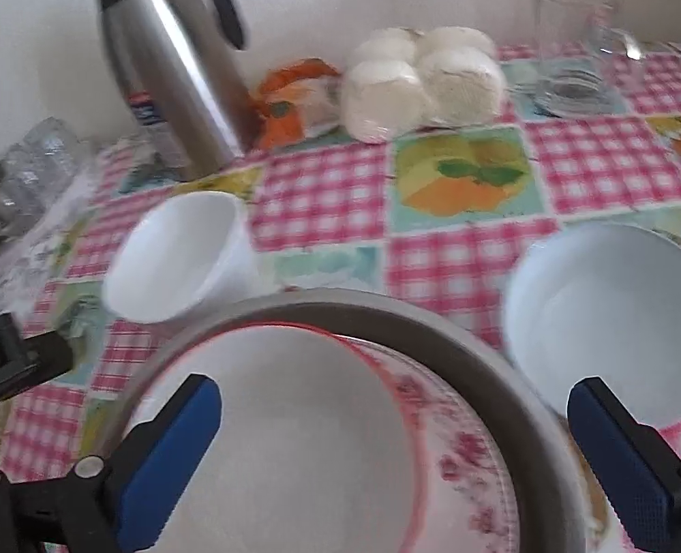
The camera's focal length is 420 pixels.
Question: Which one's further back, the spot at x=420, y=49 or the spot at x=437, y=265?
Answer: the spot at x=420, y=49

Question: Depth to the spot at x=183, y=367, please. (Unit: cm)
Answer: approx. 15.7 centimetres

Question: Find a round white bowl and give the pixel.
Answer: x=615, y=320

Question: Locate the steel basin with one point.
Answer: x=525, y=423

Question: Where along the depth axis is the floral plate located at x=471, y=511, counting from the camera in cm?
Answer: approx. 14.2 centimetres

